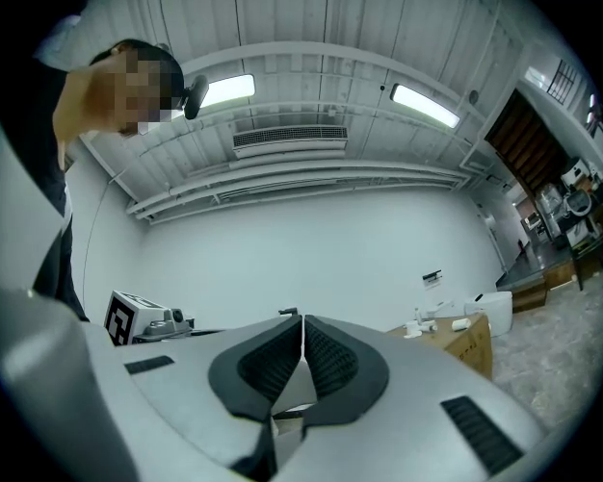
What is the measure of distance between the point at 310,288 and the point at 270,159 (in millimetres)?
1456

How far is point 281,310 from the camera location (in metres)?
1.247

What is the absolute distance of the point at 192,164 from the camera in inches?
59.78

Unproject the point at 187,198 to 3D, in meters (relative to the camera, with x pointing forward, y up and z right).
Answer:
(1.551, 0.548, -1.465)

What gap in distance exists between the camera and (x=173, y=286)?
1.374 metres

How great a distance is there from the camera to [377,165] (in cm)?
163.0

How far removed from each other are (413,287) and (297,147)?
6.862ft

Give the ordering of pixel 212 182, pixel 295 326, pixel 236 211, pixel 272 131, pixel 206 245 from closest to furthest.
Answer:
pixel 295 326, pixel 272 131, pixel 212 182, pixel 206 245, pixel 236 211

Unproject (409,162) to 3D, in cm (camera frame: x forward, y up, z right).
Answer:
(198.5, 137.7, 187.0)

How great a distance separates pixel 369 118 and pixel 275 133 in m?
1.174

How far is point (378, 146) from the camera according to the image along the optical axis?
1.745 m

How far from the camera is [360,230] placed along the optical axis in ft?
5.684

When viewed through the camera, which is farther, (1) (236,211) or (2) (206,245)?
(1) (236,211)

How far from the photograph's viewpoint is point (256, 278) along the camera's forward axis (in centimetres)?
145.8

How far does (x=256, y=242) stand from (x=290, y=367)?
1.645 metres

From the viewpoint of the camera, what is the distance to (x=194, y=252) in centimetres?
157.9

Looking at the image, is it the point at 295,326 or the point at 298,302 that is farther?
the point at 298,302

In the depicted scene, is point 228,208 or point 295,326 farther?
point 228,208

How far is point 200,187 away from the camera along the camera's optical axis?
1.610 meters

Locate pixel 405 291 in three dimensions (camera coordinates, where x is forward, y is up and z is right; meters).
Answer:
(1.378, -0.574, 1.167)

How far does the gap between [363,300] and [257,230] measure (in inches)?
56.35

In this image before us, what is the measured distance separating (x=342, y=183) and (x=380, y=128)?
0.927 metres

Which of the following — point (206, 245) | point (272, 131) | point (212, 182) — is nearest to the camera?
point (272, 131)
